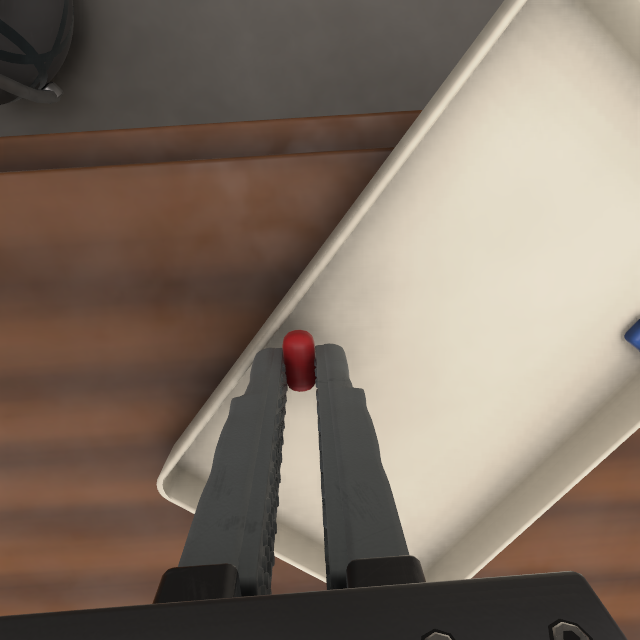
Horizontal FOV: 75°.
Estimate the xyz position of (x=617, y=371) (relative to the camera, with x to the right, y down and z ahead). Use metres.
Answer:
(0.145, 0.025, 0.204)

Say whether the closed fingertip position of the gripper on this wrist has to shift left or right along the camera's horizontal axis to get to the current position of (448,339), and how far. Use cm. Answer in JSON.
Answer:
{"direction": "right", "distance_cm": 6.7}

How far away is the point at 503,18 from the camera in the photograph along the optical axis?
0.134 metres

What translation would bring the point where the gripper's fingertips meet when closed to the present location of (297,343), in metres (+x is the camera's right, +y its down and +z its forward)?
(-0.001, -0.010, -0.015)

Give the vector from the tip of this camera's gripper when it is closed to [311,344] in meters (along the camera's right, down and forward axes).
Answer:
(0.004, -0.009, -0.013)

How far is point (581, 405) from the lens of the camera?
0.210 metres

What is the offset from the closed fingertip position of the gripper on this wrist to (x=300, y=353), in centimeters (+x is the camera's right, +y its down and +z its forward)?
(0.1, -0.6, -1.5)

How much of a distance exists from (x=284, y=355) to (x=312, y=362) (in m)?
0.011

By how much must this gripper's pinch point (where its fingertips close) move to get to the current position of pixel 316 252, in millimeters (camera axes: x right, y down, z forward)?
(6, -48, 17)

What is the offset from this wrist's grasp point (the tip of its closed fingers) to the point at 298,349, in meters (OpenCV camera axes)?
(0.000, -0.007, -0.015)

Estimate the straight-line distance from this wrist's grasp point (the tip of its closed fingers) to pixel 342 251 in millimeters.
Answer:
52

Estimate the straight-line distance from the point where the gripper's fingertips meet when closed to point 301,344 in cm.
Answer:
1.8

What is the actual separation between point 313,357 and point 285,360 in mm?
10

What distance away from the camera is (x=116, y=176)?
0.171 metres

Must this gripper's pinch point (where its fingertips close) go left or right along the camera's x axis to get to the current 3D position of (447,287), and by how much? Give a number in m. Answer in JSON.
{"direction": "right", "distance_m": 0.064}

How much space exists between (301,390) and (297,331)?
0.023m

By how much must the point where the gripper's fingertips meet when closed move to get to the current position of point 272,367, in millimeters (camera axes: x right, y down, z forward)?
(-9, -1, -20)

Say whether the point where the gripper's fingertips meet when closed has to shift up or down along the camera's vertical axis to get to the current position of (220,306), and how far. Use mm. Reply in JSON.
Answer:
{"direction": "up", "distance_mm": 24}

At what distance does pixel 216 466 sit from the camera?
9.8 cm

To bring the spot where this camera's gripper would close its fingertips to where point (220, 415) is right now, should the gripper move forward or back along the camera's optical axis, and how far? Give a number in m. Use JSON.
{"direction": "forward", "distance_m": 0.037}
